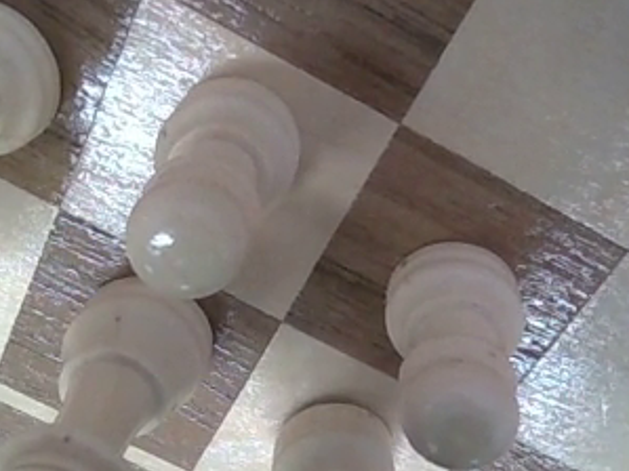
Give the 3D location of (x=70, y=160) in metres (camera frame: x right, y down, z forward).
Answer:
(-0.029, -0.009, 0.099)

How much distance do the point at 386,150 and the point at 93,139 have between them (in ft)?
0.111

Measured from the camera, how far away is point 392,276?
98 millimetres

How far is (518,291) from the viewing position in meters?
0.095

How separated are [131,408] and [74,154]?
31 millimetres

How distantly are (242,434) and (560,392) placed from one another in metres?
0.043

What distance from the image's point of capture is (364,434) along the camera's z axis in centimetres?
10.5

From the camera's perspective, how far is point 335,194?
0.316 ft

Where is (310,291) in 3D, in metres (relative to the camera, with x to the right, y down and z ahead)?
(0.000, 0.007, 0.102)

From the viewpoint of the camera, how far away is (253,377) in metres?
0.109

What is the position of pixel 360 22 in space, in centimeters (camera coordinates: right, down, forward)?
(0.5, -2.2, 8.8)

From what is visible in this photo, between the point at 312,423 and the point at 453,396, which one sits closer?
the point at 453,396

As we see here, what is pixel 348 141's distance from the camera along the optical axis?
3.67 inches

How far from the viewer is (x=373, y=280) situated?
0.330 feet

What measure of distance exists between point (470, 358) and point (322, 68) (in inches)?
1.37

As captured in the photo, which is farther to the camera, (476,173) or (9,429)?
(9,429)

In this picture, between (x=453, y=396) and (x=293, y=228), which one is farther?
(x=293, y=228)

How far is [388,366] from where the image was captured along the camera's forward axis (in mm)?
105

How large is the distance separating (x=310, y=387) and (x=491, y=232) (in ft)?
0.105

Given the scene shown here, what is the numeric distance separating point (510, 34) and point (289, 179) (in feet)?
0.090

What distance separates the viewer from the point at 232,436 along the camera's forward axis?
11.4cm
